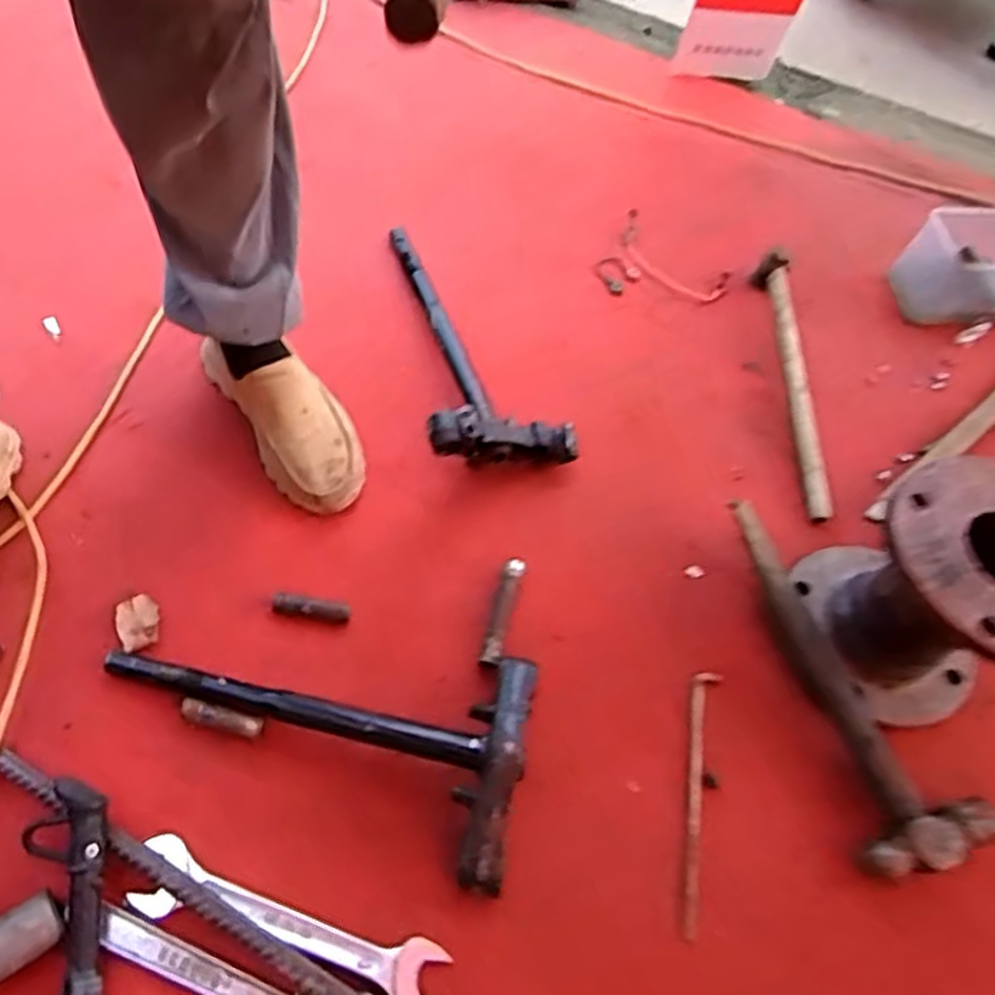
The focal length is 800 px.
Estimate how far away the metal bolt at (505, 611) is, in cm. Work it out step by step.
Edges: (516, 558), (487, 665)
Real size ≈ 11.3 cm
Apparent size = √((516 - 487)² + (665 - 558)²) = 111 px
Depth = focal length × real size / apparent size = 800 × 11.3 / 111 = 81.4 cm
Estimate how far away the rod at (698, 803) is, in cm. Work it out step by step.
Edges: (706, 671), (682, 938)
Real size ≈ 24.4 cm
Apparent size = √((706 - 682)² + (938 - 671)²) = 268 px
Depth = focal length × real size / apparent size = 800 × 24.4 / 268 = 72.8 cm
